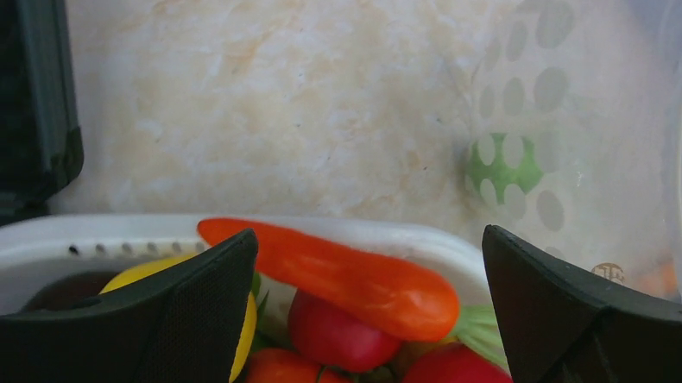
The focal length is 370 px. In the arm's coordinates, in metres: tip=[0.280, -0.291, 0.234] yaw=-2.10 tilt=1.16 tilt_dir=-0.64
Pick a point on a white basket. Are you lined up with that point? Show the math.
White basket: pixel (54, 247)
Spot straight below the gripper: (348, 249)
Offset right in the image ≈ -0.142 m
Offset up in the image ≈ -0.001 m
Image right, in the arm's axes = (cos(yaw), sin(yaw)) = (cos(-2.10), sin(-2.10)) = (-0.505, -0.863)
Image up, in the arm's axes = (-sin(yaw), cos(yaw)) = (0.863, -0.505)
Move = offset right × image right + offset up × image up = -0.142 × (-0.505, -0.863) + (-0.001) × (0.863, -0.505) = (0.071, 0.123) m
New position = tip + move = (0.280, -0.291) + (0.071, 0.123) = (0.351, -0.168) m
Length of the move = √(0.071² + 0.123²) = 0.142 m
Lined up (within 0.02 m)? 0.142 ≥ 0.02, so no
